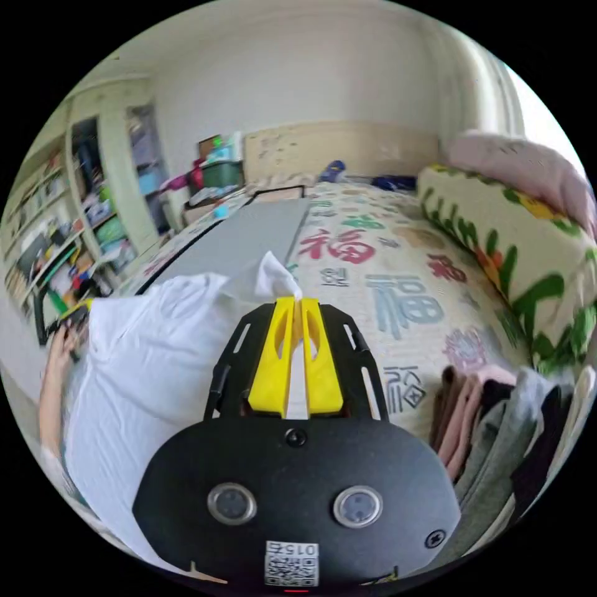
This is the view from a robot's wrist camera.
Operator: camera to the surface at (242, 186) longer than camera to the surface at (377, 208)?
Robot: yep
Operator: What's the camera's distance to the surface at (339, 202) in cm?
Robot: About 85.2 centimetres.
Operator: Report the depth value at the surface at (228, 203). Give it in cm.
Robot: The surface at (228, 203) sits about 123.5 centimetres away.
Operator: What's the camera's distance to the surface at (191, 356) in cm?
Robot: Close to 27.1 centimetres.
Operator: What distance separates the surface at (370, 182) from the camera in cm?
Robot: Looks like 131.3 centimetres.
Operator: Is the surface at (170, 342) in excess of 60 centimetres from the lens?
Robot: nope
